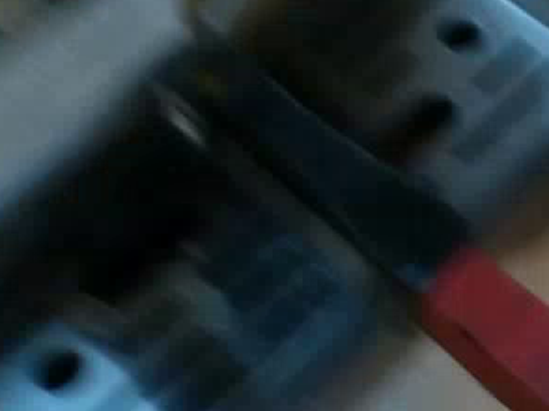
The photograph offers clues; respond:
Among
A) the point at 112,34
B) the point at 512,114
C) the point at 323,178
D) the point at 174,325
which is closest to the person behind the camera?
the point at 112,34

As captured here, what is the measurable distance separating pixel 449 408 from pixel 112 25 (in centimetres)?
27.7

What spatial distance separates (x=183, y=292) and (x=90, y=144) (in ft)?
0.600

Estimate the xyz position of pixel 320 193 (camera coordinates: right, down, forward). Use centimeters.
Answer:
(1.1, -0.3, 27.8)

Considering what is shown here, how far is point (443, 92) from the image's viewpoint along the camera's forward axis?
47.0 cm

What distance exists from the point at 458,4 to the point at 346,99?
7.0 centimetres

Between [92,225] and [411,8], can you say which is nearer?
[92,225]

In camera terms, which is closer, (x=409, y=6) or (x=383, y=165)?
(x=383, y=165)

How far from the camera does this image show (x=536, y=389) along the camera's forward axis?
249 millimetres

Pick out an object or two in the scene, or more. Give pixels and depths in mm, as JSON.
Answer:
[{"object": "handle", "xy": [510, 340], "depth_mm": 255}]

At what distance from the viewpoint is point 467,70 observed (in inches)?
18.73

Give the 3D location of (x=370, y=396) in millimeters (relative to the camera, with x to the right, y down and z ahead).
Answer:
(39, 78, 457)

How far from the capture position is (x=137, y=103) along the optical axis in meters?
0.248

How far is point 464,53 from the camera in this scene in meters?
0.481

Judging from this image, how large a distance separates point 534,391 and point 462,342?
0.068 ft

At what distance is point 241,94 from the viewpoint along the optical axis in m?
0.299

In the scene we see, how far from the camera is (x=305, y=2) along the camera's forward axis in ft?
1.621

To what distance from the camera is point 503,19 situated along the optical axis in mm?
490
